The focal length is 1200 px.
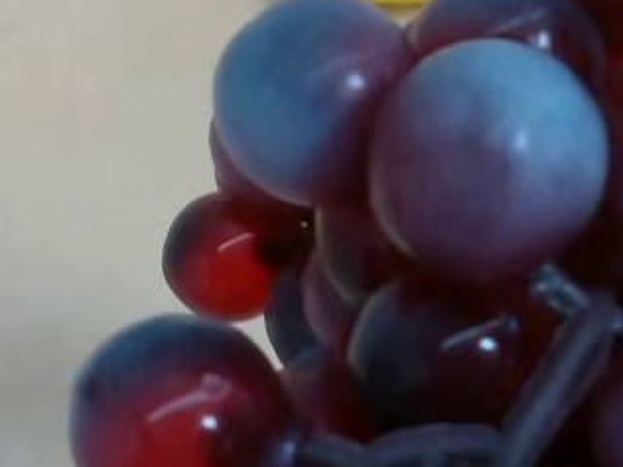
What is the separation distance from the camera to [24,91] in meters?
0.405

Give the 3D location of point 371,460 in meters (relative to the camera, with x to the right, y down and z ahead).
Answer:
(0.005, 0.019, 0.101)

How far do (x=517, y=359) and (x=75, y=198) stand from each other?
305mm

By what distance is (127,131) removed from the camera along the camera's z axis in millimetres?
399

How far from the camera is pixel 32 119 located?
0.403 metres

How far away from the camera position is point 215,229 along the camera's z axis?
5.33 inches

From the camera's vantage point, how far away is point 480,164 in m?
0.094

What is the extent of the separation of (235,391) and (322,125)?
24mm

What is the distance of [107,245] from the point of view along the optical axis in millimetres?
391

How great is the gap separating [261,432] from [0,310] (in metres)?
0.308

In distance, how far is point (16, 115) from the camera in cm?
40.4

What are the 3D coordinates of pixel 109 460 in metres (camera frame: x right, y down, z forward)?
(-0.016, 0.018, 0.095)

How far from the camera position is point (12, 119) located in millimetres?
404

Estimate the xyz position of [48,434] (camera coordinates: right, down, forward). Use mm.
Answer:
(-82, 63, 381)

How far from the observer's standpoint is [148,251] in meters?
0.390
